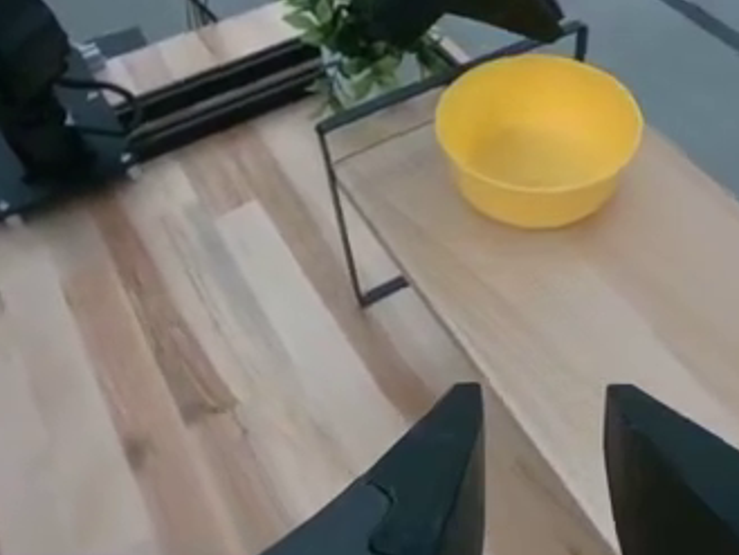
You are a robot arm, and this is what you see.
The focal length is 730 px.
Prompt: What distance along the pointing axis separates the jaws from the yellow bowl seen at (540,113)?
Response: approximately 380 millimetres

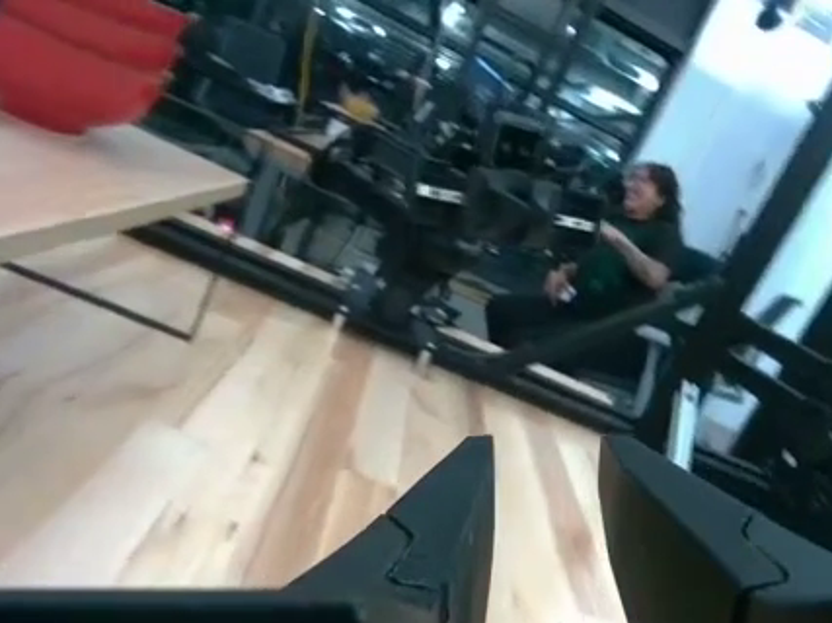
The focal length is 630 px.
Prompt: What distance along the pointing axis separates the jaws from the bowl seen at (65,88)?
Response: approximately 268 millimetres

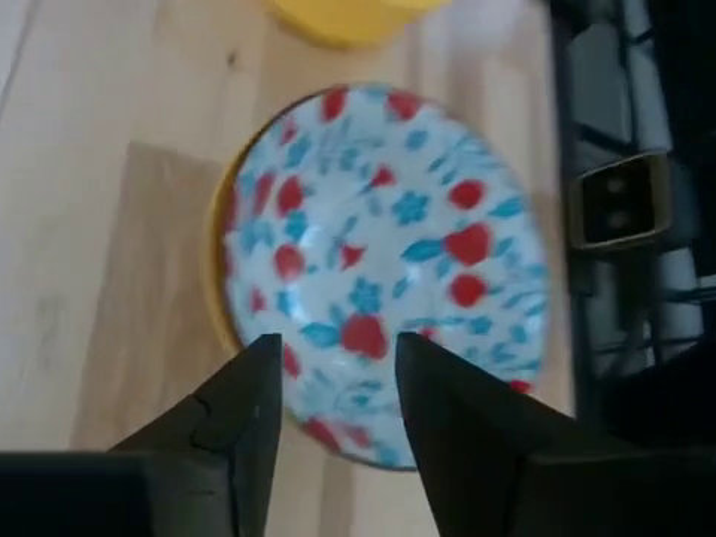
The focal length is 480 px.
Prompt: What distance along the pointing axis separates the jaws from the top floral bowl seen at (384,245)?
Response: approximately 95 millimetres

